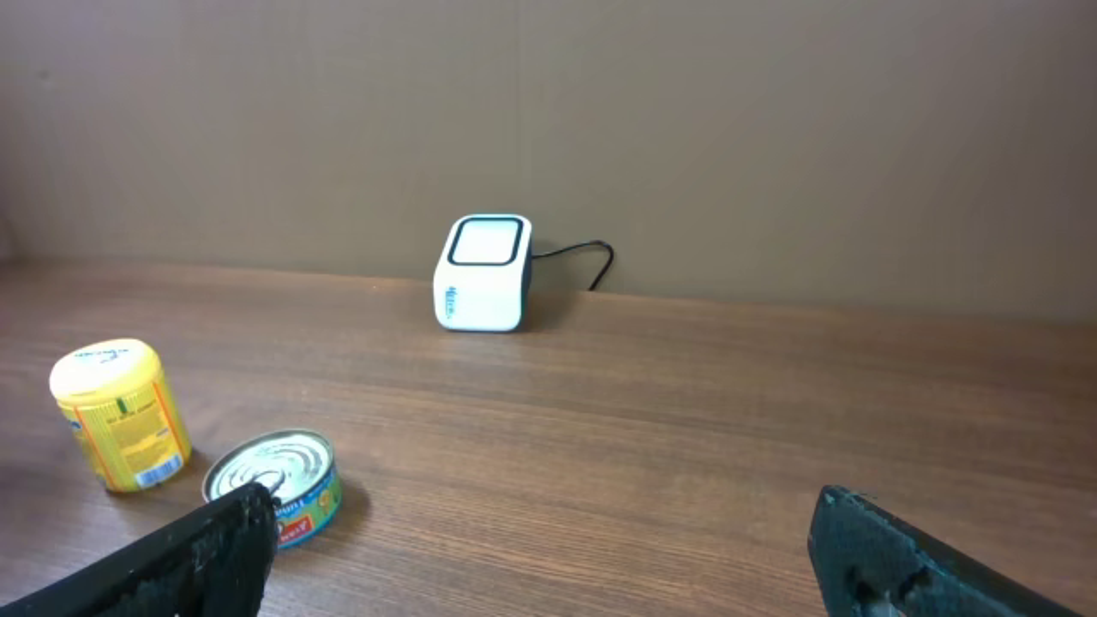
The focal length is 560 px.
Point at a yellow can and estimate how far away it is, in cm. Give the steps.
Pixel: (108, 384)
Edge pixels: (90, 345), (159, 483)
Apparent span = sqrt((159 - 90)^2 + (483 - 345)^2) = 154 px
True span: about 10.1 cm
Distance = focal length * true span / apparent span = 560 * 10.1 / 154 = 36.7 cm
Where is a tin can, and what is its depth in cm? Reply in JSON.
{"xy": [283, 461], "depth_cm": 34.0}
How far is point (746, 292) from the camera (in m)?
0.62
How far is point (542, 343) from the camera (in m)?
0.54
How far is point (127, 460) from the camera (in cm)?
35.4
